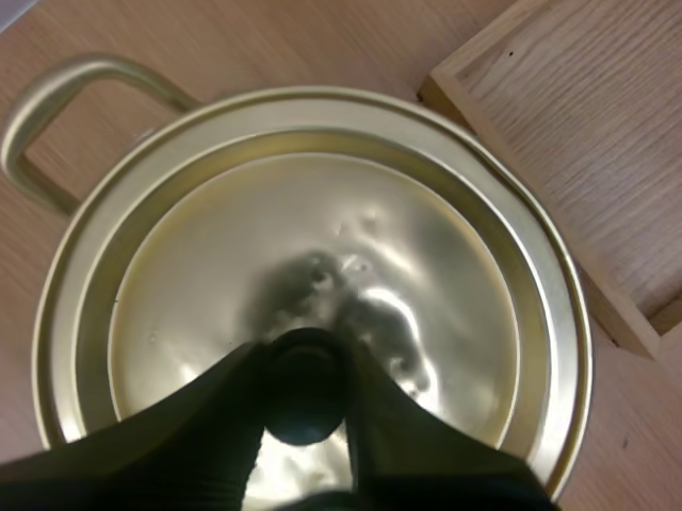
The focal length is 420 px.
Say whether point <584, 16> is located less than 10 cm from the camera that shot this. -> nope
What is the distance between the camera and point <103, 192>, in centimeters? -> Roughly 12.5 cm.
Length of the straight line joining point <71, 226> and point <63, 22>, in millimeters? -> That's roughly 135 mm.
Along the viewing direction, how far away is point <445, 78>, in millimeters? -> Roughly 175 mm.
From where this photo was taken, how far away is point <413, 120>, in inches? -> Roughly 4.9 in.
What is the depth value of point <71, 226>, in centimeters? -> The depth is 12.4 cm.
